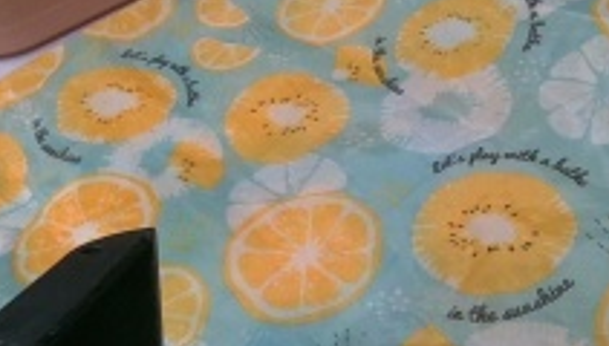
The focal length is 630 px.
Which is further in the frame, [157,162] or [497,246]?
[157,162]

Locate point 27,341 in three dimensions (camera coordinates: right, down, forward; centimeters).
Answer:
(-2.9, 1.8, 6.7)

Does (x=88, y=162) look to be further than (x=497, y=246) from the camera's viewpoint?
Yes

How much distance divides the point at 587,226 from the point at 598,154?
2.8cm

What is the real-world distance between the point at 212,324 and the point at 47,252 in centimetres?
7.2

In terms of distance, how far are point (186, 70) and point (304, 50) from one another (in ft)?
0.166

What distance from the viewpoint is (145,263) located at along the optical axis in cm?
9.2

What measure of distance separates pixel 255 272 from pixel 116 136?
92 millimetres

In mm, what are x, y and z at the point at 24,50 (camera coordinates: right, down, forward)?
(-135, -59, 317)

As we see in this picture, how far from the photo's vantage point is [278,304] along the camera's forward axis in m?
0.183

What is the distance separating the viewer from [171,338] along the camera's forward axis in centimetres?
18.2

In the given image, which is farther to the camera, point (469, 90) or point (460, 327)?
point (469, 90)

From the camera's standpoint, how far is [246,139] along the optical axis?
0.781 ft

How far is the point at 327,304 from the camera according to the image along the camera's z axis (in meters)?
0.180

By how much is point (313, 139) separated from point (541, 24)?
93mm

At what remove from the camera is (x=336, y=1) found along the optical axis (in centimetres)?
28.1

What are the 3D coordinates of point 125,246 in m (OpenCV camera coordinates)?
(-0.025, 0.011, 0.090)

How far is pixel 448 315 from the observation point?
0.168 metres

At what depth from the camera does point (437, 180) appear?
0.204 metres

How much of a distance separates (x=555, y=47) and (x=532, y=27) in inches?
0.56

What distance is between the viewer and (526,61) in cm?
22.2
